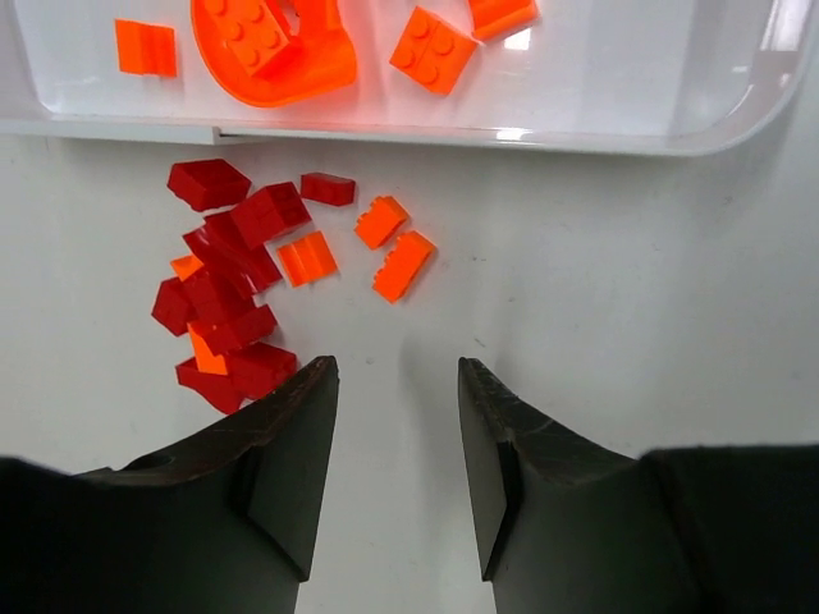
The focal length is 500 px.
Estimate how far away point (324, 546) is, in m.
0.242
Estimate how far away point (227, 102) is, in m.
0.172
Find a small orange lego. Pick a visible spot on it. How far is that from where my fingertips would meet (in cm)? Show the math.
Where the fingertips would meet: pixel (393, 368), depth ~ 14.9 cm
Small orange lego: pixel (433, 51), depth ~ 13.0 cm
Ahead = object depth - fingertip depth = 13.0 - 14.9 = -1.9 cm
Right of the fingertips ~ 1.1 cm
Down from the fingertips ~ -8.5 cm
Straight-line distance = sqrt(ahead**2 + right**2 + down**2) = sqrt((-1.9)**2 + 1.1**2 + (-8.5)**2) = 8.8 cm
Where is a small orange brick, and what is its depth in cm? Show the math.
Pixel: (379, 223)
Edges: (362, 241), (397, 202)
Apparent span = sqrt((397 - 362)**2 + (241 - 202)**2) = 52 px
Physical span ~ 1.7 cm
Depth = focal length * physical span / apparent span = 500 * 1.7 / 52 = 16.3 cm
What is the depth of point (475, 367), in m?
0.132
